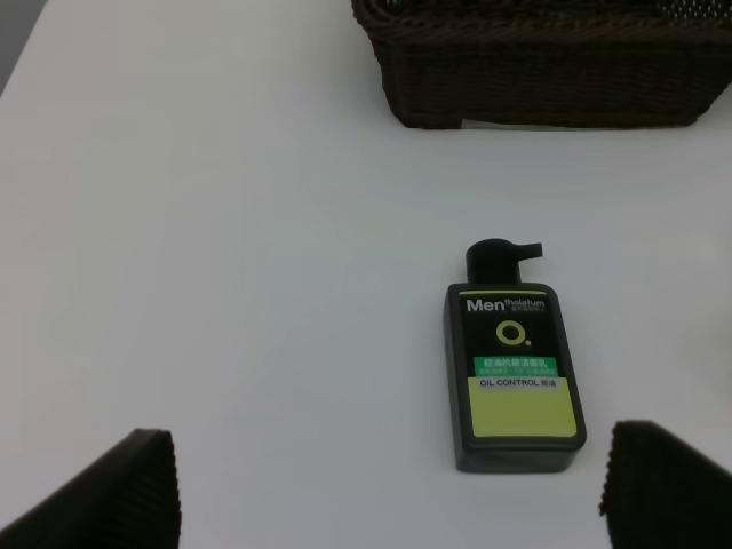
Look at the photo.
1. Estimate how far from the lens the surface at (701, 168) is.
Looks like 519 millimeters.
2. Estimate how far from the lens the surface at (142, 200) is.
Looks like 500 millimeters.
3. Estimate how far from the lens the surface at (304, 145) is.
Looks like 532 millimeters.
4. Estimate how far from the lens the surface at (706, 278) is.
Looks like 461 millimeters.
5. Estimate how far from the lens the surface at (304, 522) is.
Looks like 370 millimeters.
6. Estimate how far from the lens the surface at (86, 402) is.
Looks like 410 millimeters.
7. How far does the camera sit from the surface at (711, 133)?
Its depth is about 540 millimeters.
